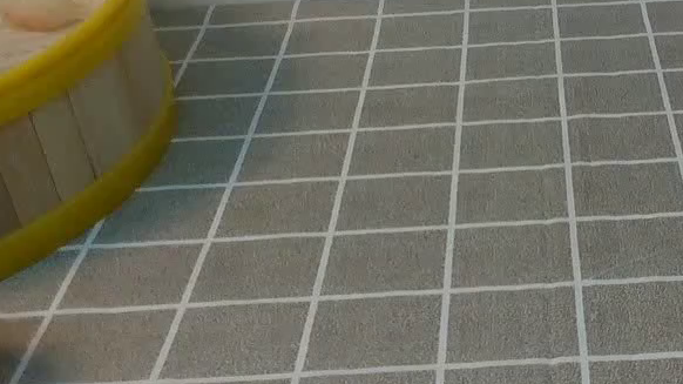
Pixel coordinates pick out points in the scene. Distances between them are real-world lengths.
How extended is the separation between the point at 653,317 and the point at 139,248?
0.202 meters

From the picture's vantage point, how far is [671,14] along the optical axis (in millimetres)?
544

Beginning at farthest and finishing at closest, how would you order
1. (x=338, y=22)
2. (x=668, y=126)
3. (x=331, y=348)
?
(x=338, y=22) > (x=668, y=126) > (x=331, y=348)

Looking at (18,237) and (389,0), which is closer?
(18,237)

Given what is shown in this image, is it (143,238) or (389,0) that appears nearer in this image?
(143,238)

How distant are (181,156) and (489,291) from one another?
176mm

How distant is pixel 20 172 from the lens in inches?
16.56

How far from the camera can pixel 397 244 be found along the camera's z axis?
1.348ft

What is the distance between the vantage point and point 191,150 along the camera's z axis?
1.628ft

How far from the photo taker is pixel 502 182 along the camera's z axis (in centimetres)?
43.5

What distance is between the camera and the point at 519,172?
440 mm

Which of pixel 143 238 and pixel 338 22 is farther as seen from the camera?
pixel 338 22

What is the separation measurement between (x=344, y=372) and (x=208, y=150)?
171 millimetres

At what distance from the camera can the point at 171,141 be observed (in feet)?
1.655

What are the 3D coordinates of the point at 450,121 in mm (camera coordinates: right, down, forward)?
(49, -32, 486)

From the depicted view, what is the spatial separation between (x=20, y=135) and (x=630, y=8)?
0.314m

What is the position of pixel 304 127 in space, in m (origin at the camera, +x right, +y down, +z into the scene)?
(-0.017, -0.030, 0.499)

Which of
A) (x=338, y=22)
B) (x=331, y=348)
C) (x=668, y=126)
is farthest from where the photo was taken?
(x=338, y=22)

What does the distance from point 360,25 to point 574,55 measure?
0.125 meters

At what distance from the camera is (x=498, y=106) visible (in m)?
0.490

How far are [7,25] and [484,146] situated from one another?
0.785 ft

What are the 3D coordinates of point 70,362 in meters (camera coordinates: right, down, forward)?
(-0.090, 0.058, 0.384)

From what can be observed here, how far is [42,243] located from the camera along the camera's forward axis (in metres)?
0.437
